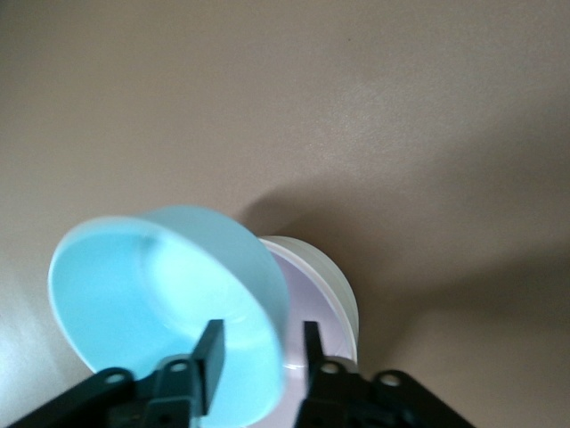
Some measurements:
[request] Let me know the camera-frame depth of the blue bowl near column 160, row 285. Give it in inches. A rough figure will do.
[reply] That's 8 in.
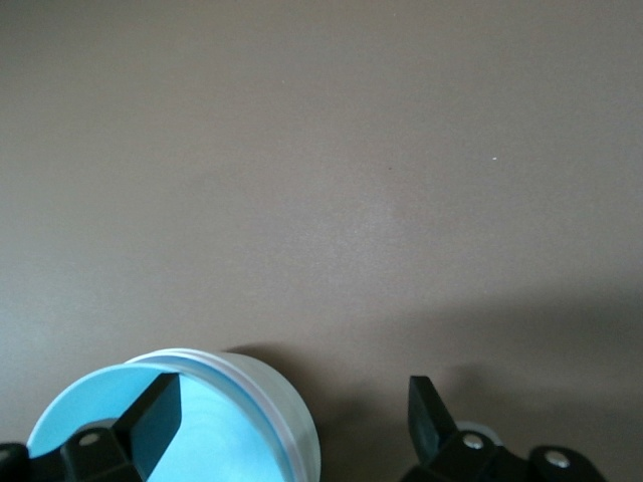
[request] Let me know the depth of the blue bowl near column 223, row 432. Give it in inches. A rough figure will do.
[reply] That's 8 in.
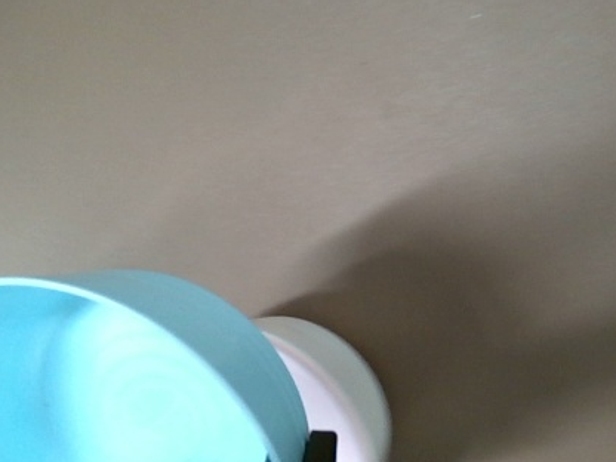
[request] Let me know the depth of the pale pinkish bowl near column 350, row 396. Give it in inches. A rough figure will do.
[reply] That's 9 in.
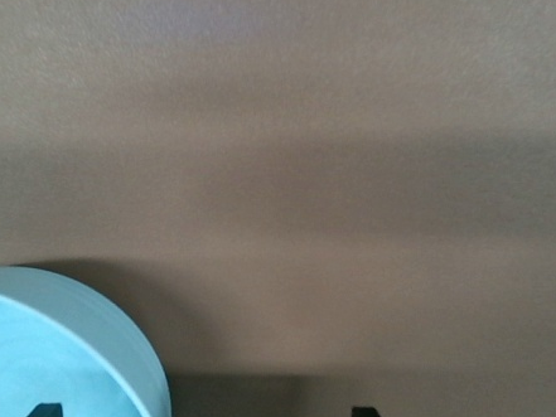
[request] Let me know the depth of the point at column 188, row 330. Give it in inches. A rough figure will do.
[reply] That's 6 in.
